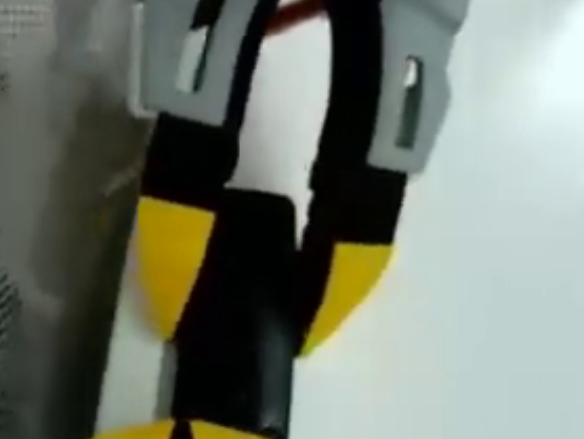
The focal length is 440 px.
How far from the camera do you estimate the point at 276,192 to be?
17.8 centimetres

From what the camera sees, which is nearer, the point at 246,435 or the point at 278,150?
the point at 246,435

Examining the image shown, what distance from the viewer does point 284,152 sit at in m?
0.188

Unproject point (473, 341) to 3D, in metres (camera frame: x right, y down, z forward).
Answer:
(0.089, 0.056, 0.195)

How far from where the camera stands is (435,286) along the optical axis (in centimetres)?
19.5

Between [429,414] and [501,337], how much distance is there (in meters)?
0.062

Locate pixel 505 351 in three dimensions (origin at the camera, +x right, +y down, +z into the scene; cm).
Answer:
(11.2, 6.5, 20.1)

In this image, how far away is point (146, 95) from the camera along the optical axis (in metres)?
0.101

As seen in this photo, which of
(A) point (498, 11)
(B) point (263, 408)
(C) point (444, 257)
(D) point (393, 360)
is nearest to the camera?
(B) point (263, 408)

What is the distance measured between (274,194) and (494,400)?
5.78 inches

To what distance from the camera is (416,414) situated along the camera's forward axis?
0.551 ft

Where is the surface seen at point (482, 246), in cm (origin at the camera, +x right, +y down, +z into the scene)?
(10.1, 1.4, 21.9)

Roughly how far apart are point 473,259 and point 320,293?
4.50 inches

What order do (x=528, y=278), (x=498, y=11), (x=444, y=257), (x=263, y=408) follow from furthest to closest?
(x=498, y=11), (x=528, y=278), (x=444, y=257), (x=263, y=408)

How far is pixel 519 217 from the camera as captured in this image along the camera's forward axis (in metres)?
0.245

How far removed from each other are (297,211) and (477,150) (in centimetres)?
13.7

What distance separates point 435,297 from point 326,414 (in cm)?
7.5

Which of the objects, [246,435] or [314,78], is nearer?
[246,435]

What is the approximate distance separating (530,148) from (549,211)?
0.047 metres

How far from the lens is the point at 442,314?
19.1 cm

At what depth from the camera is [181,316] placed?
13.2 centimetres

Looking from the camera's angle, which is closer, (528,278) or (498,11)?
(528,278)

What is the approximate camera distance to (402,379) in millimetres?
171
